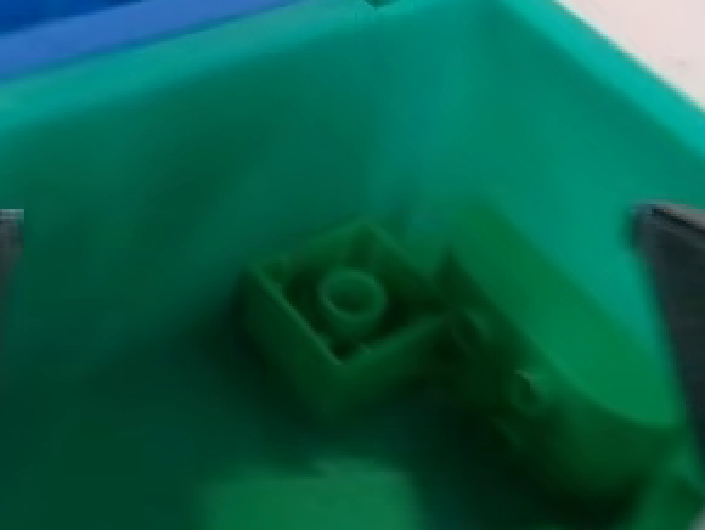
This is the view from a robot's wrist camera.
(1) dist pixel (x=307, y=307) to pixel (x=419, y=373), in m?
Solution: 0.028
(2) What distance separates pixel (x=302, y=312) from the camera, in m?
Solution: 0.199
(3) Which sits in front relative to the camera, pixel (x=419, y=373) or pixel (x=635, y=98)?
Solution: pixel (x=635, y=98)
(4) Please report the distance between the lens and pixel (x=307, y=307). Use m.
Solution: 0.201
(5) how far away is pixel (x=334, y=110) from pixel (x=550, y=134)
Use m.
Solution: 0.043
(6) How far does pixel (x=334, y=110) lie from the point of view of this shot, in m?
Solution: 0.184
